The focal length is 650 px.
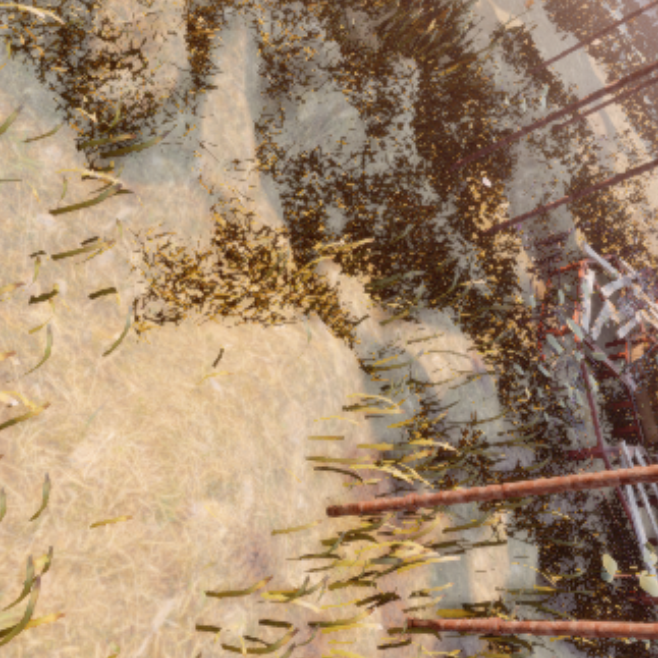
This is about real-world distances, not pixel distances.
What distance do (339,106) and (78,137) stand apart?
6.15 meters

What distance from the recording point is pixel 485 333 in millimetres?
15590

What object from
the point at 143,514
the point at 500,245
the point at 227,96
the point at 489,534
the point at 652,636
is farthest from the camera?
the point at 500,245

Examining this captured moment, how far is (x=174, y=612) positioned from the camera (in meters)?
7.49

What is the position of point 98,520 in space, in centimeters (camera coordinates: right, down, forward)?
(-255, 204, 731)

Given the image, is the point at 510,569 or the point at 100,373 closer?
the point at 100,373

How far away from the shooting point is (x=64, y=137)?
8.09 metres

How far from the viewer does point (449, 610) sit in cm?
1182

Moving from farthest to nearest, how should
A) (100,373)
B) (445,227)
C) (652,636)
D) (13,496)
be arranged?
(445,227) > (652,636) > (100,373) > (13,496)

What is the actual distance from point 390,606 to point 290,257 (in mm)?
5668

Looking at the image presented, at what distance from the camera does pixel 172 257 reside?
9.70 m

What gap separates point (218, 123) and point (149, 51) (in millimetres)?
2030

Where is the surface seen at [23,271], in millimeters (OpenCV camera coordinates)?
(-3744, -693, 7549)

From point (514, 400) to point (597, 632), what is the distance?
7786mm

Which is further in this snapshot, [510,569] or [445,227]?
[445,227]

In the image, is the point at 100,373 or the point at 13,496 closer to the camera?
the point at 13,496

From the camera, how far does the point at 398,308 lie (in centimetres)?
1417

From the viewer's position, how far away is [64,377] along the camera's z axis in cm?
772

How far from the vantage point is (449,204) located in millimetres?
17525

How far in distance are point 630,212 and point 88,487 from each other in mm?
24837

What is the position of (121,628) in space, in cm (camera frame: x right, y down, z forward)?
(-217, 300, 708)

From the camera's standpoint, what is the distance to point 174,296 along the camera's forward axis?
926cm

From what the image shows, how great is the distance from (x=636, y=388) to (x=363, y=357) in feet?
34.2
